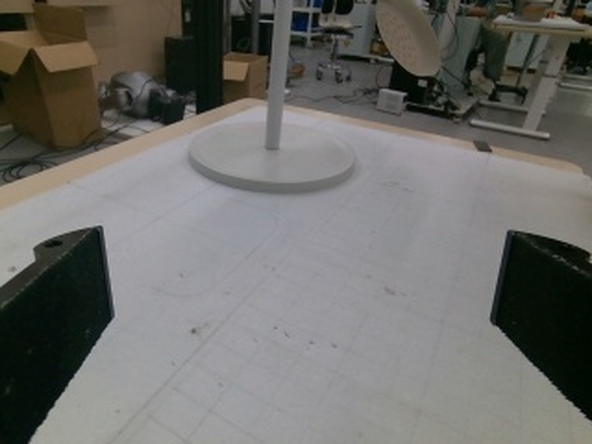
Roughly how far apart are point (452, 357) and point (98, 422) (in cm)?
20.7

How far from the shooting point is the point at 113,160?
472mm

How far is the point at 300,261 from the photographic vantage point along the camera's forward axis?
13.03 inches

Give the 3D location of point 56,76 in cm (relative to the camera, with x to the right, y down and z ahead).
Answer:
(-116.4, -70.8, 184.8)

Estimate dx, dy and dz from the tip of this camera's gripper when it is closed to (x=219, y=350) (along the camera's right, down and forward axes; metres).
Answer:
(-0.047, 0.071, 0.127)

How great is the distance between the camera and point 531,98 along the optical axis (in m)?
3.187

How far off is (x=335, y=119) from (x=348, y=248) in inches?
16.10

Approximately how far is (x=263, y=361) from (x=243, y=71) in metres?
2.596

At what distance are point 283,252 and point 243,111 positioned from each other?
437 mm

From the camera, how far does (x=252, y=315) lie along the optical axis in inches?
10.64

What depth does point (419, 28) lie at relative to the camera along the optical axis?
1.340ft

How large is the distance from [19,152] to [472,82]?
3.332 meters

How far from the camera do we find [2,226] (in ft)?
1.077

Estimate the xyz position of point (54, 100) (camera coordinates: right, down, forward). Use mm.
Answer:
(-1197, -603, 1887)

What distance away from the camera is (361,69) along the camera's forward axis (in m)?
4.197

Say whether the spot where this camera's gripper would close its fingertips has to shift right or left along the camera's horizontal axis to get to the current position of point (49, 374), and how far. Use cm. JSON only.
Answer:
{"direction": "left", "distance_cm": 4.2}

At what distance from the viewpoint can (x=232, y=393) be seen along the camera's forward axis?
217 millimetres

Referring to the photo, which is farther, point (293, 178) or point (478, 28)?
point (478, 28)

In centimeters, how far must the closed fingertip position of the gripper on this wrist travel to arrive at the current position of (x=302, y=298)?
18.3

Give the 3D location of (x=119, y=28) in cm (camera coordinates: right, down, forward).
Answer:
(-119.7, -131.3, 261.4)

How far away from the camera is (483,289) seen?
0.324 m

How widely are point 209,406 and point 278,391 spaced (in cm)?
3.8

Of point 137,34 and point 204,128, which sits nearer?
point 204,128

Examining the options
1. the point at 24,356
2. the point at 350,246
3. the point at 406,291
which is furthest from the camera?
the point at 350,246

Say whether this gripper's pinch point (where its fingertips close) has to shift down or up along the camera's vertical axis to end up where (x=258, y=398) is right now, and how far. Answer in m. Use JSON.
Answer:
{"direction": "down", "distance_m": 0.088}

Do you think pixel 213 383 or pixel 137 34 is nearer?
pixel 213 383

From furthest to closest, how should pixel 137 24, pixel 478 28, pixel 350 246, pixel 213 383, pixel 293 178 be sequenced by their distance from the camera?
pixel 478 28 → pixel 137 24 → pixel 293 178 → pixel 350 246 → pixel 213 383
